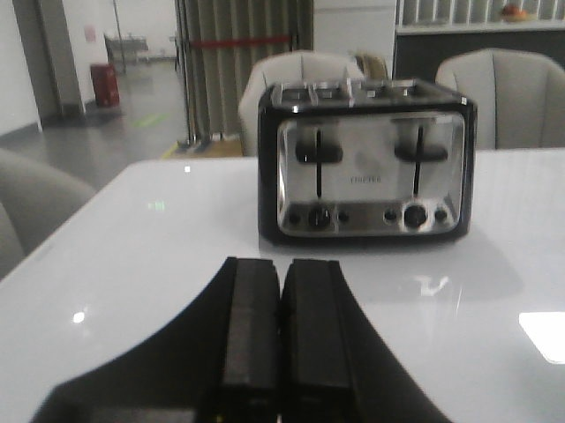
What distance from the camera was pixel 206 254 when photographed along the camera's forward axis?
551 millimetres

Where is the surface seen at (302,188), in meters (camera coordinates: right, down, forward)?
(0.023, -0.005, 0.519)

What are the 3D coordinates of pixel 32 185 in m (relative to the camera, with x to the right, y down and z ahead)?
(-0.395, -0.010, 0.687)

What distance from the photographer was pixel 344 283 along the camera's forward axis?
0.10m

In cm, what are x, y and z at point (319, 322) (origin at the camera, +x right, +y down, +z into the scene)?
(0.7, 2.6, 8.7)

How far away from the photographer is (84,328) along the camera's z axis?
1.379 feet

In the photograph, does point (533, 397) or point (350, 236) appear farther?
point (350, 236)

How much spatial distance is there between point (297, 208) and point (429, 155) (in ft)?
0.54

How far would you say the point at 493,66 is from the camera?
1396 mm

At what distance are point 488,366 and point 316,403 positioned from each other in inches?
13.68

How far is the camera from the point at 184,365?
69 millimetres

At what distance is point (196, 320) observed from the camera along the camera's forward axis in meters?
0.09

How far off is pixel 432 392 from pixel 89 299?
349 mm

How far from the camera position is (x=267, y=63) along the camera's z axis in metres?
1.57

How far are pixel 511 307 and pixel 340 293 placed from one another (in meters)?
0.40

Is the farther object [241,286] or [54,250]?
[54,250]

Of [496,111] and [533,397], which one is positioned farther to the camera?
[496,111]

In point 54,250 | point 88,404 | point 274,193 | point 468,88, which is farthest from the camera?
point 468,88

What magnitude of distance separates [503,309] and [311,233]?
0.22m

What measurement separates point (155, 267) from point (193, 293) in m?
0.08

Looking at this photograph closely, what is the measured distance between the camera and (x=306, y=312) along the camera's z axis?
0.296ft

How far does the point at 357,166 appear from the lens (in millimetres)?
509

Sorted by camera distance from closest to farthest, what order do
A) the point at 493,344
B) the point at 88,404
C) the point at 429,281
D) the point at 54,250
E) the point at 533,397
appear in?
1. the point at 88,404
2. the point at 533,397
3. the point at 493,344
4. the point at 429,281
5. the point at 54,250
